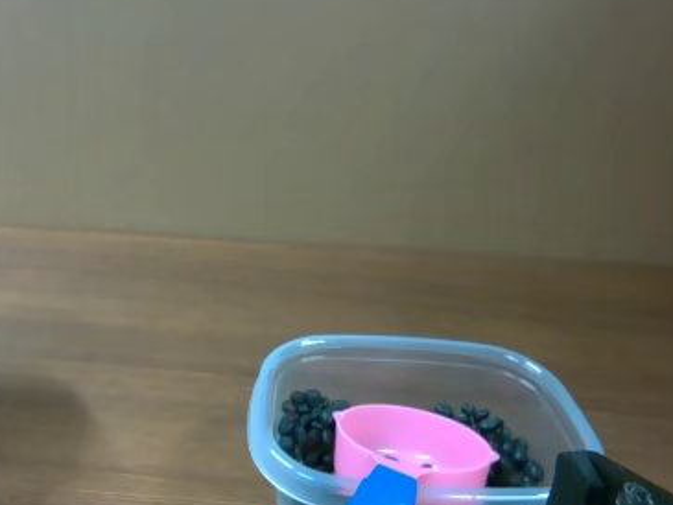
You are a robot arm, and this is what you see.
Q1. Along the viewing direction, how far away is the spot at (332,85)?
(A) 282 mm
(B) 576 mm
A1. B

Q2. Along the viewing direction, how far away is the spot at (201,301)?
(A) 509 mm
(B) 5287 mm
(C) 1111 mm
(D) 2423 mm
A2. A

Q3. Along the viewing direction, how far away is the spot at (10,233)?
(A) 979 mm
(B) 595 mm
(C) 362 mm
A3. B

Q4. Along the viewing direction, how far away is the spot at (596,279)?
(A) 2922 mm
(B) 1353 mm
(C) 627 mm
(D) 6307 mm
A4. C

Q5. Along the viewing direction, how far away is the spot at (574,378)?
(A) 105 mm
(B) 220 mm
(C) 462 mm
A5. C

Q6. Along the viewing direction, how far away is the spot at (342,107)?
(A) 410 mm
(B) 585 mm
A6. B

